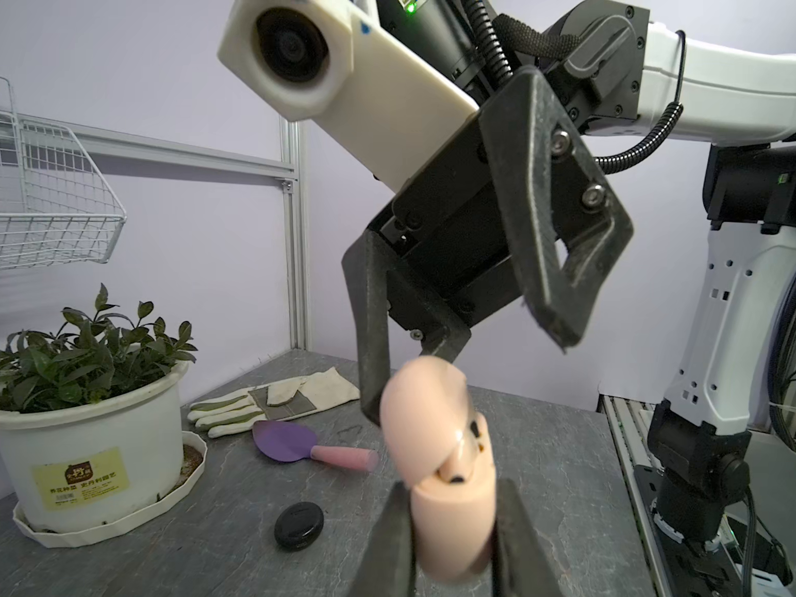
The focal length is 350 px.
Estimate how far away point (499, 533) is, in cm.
7.4
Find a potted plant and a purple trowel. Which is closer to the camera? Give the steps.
Potted plant: pixel (76, 402), depth ≈ 32.7 cm
Purple trowel: pixel (286, 441), depth ≈ 50.5 cm
Comparison: 32.7 < 50.5
Answer: potted plant
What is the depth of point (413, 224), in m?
0.147
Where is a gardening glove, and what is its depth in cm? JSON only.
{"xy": [282, 400], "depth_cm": 60.4}
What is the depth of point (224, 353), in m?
0.691
